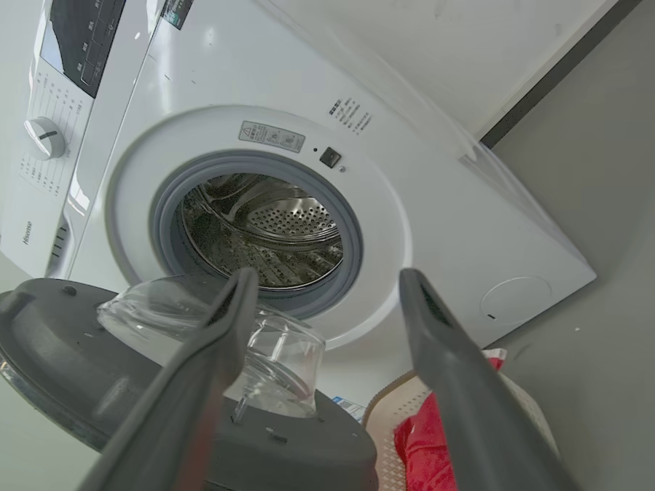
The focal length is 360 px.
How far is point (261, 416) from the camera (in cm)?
31.2
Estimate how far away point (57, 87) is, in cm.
42.9
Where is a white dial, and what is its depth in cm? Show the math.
Position in the image: (48, 143)
Edges: (41, 116), (50, 158)
Apparent span = sqrt((50 - 41)**2 + (158 - 116)**2) = 43 px
True span ~ 5.4 cm
Distance = focal length * true span / apparent span = 360 * 5.4 / 43 = 45.2 cm
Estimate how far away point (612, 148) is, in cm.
68.7
